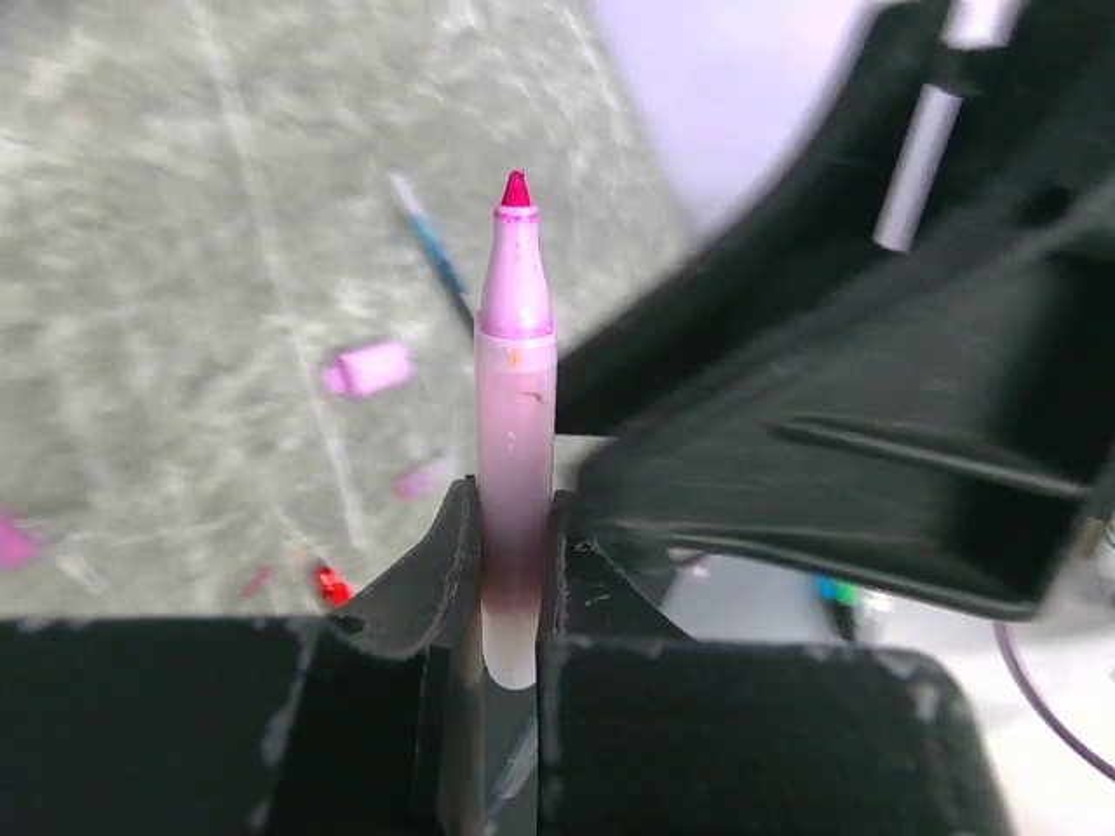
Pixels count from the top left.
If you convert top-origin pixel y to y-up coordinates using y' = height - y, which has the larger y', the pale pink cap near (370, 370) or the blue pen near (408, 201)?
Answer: The blue pen
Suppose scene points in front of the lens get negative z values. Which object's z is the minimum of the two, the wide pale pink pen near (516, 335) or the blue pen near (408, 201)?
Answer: The blue pen
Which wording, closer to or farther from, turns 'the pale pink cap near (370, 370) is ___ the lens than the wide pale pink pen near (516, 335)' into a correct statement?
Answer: Farther from
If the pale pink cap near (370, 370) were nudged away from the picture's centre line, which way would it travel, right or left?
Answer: Left
